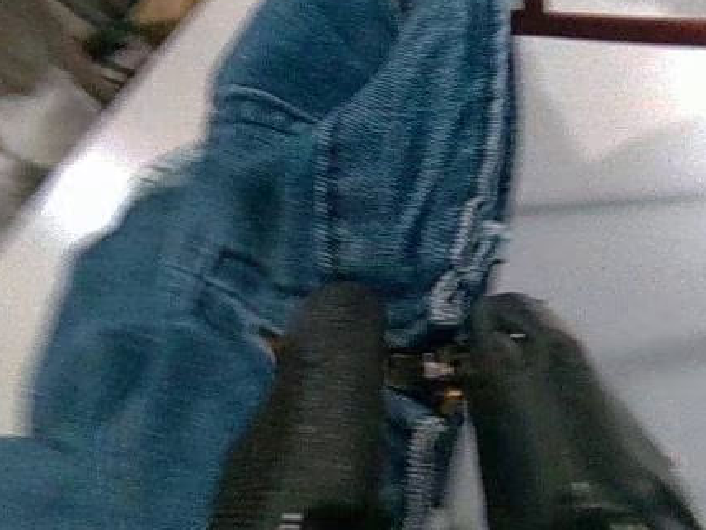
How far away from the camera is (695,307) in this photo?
17.1cm

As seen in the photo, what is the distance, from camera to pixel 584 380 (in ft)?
0.240

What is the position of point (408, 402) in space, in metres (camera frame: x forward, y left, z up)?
(0.097, -0.008, -0.020)

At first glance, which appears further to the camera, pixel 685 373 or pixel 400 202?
pixel 685 373

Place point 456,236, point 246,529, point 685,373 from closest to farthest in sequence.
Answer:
point 246,529 < point 456,236 < point 685,373

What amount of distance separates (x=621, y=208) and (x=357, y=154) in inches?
4.70

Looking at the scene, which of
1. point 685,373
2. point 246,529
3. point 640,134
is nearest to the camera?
point 246,529

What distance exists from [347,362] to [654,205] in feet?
0.512

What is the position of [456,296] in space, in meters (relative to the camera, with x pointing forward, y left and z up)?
(0.098, -0.015, -0.005)

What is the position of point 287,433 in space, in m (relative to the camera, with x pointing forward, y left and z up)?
(0.065, 0.006, -0.016)

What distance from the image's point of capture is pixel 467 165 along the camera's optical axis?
104mm

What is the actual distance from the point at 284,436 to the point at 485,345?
0.030 metres

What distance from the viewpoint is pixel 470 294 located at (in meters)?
0.098

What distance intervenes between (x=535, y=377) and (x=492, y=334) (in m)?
0.011

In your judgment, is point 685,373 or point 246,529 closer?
point 246,529

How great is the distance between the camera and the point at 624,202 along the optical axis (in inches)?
8.07

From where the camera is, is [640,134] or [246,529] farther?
[640,134]

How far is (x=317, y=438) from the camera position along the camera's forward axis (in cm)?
6.4

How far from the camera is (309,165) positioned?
4.97 inches

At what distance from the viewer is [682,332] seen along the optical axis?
0.556 ft

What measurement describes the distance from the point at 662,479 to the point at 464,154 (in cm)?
5.7

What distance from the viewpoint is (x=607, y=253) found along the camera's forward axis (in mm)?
197
